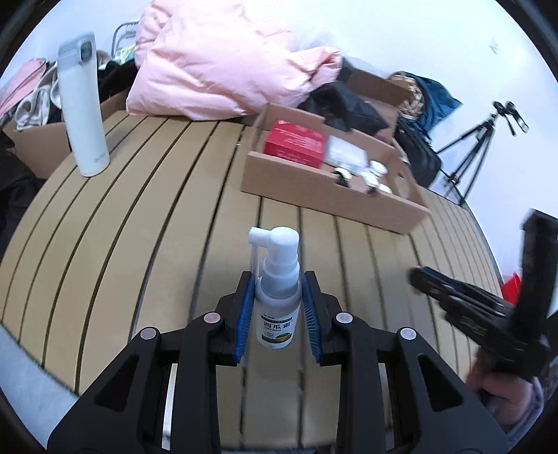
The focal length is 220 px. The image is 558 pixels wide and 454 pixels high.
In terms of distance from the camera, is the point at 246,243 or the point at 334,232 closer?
the point at 246,243

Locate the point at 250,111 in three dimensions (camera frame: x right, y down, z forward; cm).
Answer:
(-5.3, -22.9, 39.9)

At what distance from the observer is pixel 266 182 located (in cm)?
28.0

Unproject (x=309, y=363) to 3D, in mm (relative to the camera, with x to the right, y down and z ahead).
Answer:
(34, 143, 184)

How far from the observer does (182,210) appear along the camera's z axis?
0.844ft

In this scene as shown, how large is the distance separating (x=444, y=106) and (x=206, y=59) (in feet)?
3.11

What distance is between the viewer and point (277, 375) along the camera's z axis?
0.557ft

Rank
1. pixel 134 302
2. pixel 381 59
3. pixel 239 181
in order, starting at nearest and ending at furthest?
pixel 134 302
pixel 239 181
pixel 381 59

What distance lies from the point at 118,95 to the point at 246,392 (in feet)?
2.40

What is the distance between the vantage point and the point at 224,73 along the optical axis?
12.38 inches

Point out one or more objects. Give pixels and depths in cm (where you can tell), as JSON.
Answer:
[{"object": "red box", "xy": [295, 143], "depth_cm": 35.4}, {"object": "cardboard tray", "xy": [327, 195], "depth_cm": 28.9}, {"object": "clear plastic case", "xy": [345, 153]}, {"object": "slatted desk", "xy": [139, 244], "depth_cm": 21.2}, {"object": "white spray bottle", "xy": [277, 297], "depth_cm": 10.0}, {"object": "white flask", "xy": [83, 111]}]

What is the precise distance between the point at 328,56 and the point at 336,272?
1.558 feet

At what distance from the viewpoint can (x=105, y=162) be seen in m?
0.25

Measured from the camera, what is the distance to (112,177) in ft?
0.83

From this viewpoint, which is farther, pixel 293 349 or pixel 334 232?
pixel 334 232

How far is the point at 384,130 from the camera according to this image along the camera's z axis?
1.869ft

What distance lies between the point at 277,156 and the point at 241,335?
1.056 ft

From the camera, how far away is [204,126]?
390 millimetres
